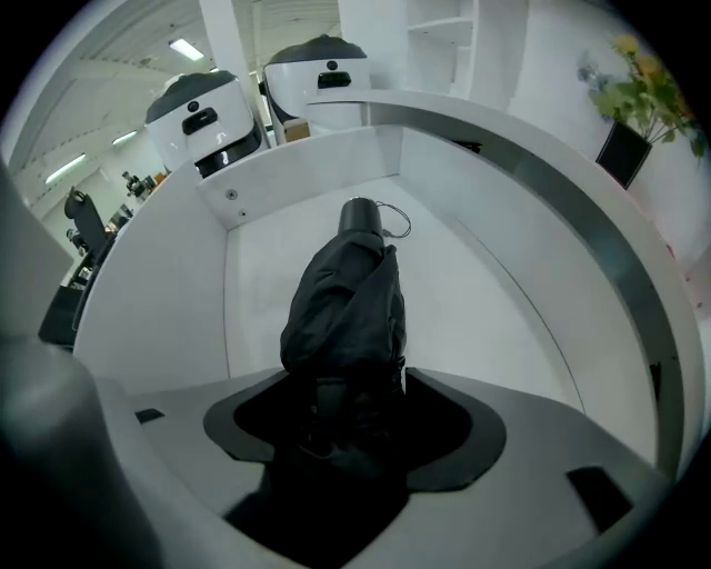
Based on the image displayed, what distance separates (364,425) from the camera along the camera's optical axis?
76mm

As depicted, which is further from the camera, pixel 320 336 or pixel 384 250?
pixel 384 250

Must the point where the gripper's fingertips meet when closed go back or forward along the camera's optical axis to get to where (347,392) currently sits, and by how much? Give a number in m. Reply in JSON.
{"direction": "back", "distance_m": 0.026}

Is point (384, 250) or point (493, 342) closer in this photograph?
point (384, 250)

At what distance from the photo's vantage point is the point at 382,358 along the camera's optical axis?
0.276 feet

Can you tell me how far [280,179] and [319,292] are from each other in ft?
0.643

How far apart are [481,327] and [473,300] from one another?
3.0 centimetres

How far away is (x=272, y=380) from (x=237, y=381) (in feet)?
0.067

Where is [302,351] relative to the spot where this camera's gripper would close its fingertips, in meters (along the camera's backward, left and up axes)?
(0.021, 0.020, 0.017)

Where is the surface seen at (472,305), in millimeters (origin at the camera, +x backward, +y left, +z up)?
(-156, -127, -22)

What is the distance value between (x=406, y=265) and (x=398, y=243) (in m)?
0.030

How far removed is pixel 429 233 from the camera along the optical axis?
0.198 metres

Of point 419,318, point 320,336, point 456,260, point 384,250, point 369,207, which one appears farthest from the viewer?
point 456,260

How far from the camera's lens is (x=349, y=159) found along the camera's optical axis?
0.676 ft

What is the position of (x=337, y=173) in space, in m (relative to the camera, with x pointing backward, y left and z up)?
(-0.218, 0.023, 0.161)

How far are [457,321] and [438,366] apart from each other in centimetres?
4.9

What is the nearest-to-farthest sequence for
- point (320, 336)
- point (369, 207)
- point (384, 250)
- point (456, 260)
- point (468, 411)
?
point (468, 411), point (320, 336), point (384, 250), point (369, 207), point (456, 260)

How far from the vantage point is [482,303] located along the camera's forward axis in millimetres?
155

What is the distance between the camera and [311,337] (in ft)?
0.283

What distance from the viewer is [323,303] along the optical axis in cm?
9.1

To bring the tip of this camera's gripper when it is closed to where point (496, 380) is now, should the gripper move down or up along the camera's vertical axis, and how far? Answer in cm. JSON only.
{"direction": "down", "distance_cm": 3.6}

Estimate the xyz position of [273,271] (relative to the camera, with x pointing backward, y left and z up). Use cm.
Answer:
(-18.4, 9.2, 1.5)

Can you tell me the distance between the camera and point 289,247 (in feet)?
0.651

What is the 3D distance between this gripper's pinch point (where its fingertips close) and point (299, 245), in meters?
0.150

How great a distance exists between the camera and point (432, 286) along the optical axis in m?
0.172

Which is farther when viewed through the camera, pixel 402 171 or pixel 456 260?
pixel 402 171

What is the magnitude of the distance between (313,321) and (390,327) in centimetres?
4.3
